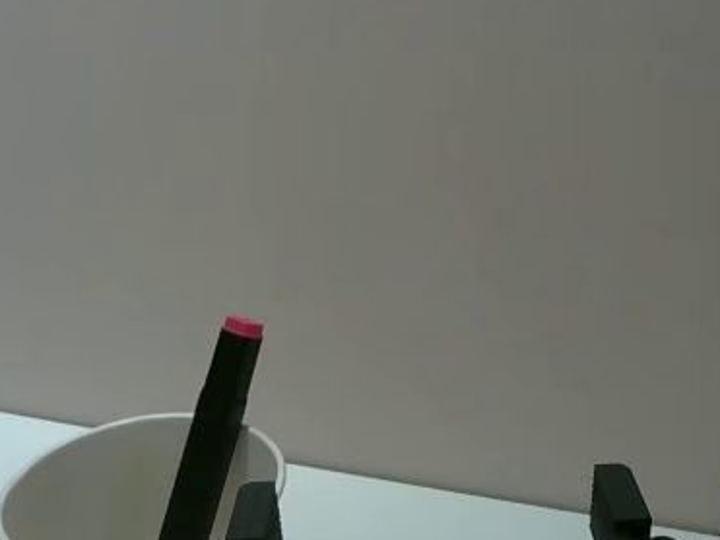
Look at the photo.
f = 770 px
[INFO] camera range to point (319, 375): 44.6 centimeters
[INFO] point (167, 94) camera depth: 41.6 centimeters
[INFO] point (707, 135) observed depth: 33.1 centimeters
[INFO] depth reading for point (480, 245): 38.5 centimeters
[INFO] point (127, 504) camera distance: 29.9 centimeters
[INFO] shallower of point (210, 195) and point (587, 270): point (587, 270)
